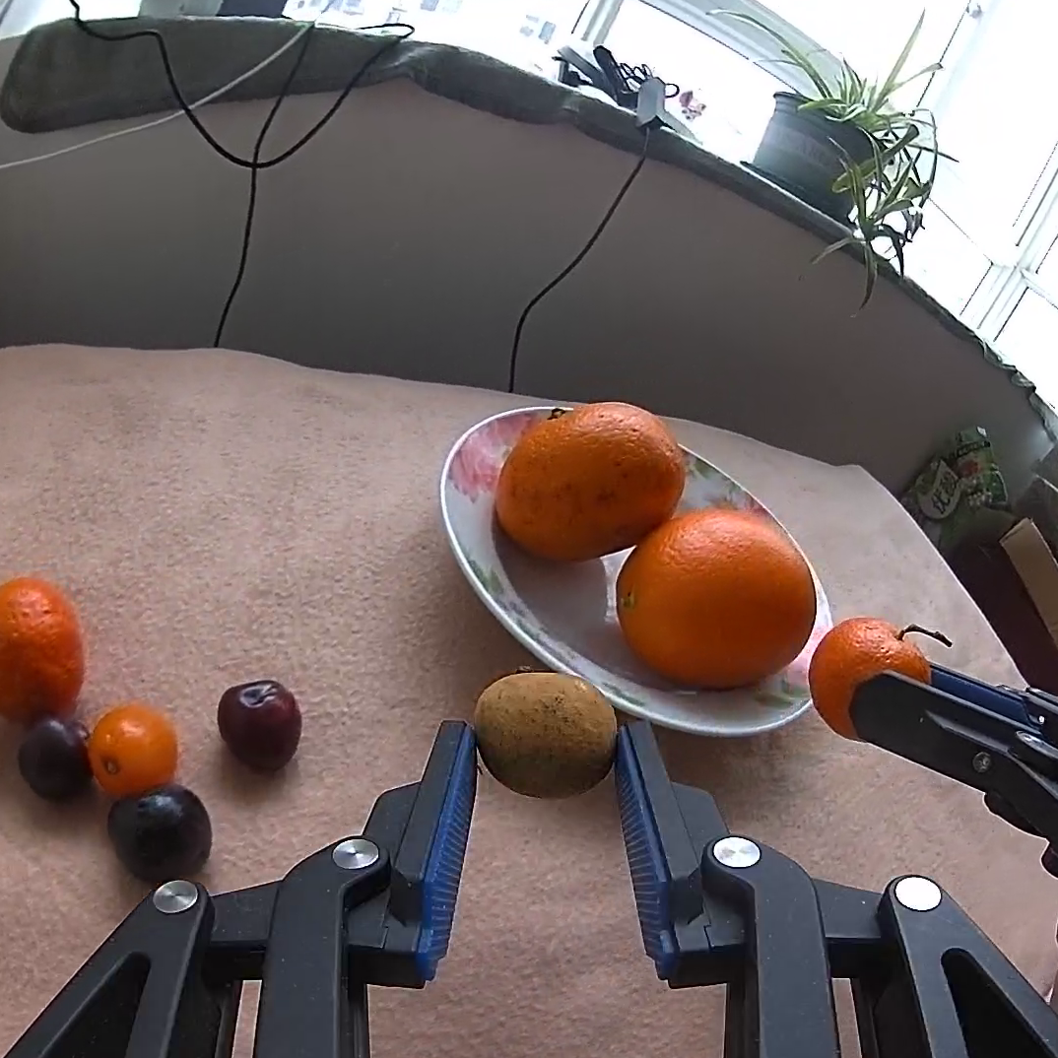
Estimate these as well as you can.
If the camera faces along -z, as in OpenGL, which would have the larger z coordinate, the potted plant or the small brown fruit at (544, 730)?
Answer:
the small brown fruit
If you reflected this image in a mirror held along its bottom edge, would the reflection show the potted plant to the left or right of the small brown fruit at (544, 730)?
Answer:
right
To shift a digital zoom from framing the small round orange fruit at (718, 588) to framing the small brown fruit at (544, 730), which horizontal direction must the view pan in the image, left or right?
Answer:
left
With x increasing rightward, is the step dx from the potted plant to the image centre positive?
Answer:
no
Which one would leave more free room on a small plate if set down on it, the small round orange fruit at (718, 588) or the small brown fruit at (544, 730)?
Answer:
the small brown fruit
